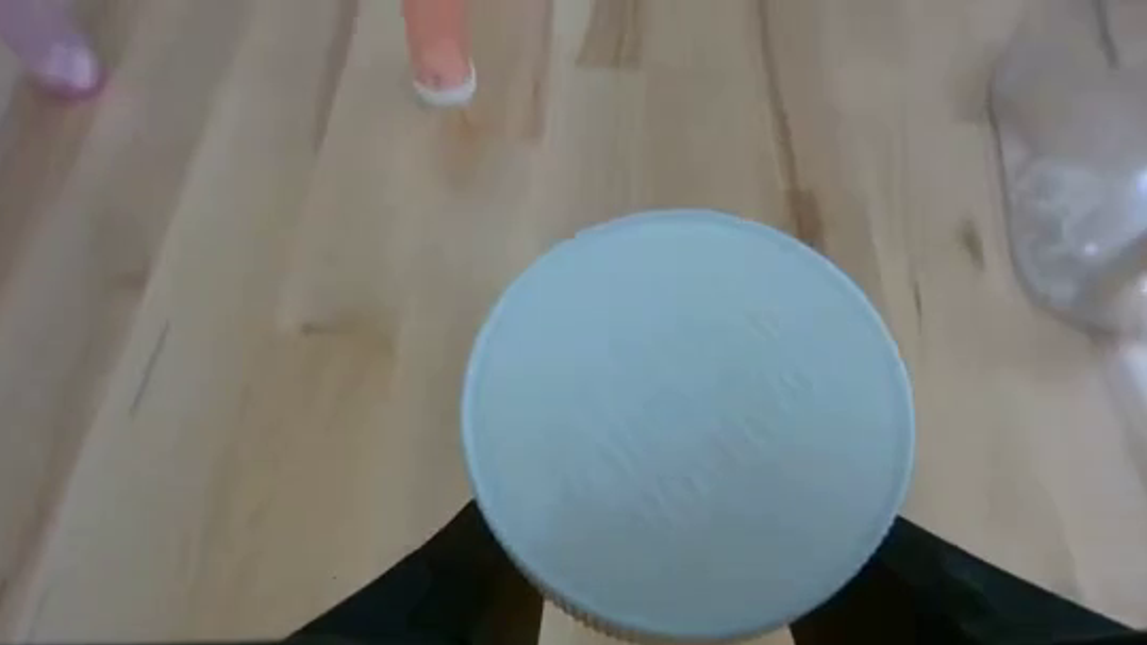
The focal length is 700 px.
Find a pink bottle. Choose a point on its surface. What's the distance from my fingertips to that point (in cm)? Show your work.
Where the fingertips would meet: pixel (670, 496), depth ~ 10.9 cm
Pink bottle: pixel (445, 73), depth ~ 28.1 cm
Ahead = object depth - fingertip depth = 28.1 - 10.9 = 17.2 cm
Right of the fingertips ~ -7.4 cm
Down from the fingertips ~ -14.2 cm
Total distance = sqrt(ahead**2 + right**2 + down**2) = sqrt(17.2**2 + (-7.4)**2 + (-14.2)**2) = 23.5 cm
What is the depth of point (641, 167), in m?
0.280
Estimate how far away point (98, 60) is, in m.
0.285
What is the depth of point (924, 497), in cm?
22.2
